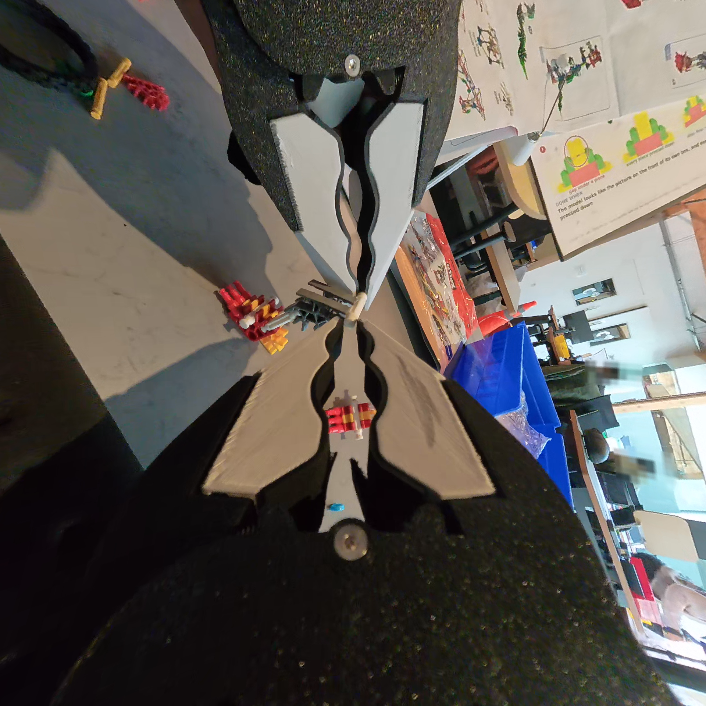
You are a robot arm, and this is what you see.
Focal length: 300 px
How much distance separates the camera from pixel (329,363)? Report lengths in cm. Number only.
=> 10.3
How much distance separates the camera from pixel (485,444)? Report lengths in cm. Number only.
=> 7.4
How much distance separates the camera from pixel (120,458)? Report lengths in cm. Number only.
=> 11.0
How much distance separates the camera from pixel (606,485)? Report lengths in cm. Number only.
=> 347.2
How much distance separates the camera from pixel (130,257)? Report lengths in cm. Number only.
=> 14.6
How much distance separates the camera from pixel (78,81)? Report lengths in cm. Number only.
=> 13.8
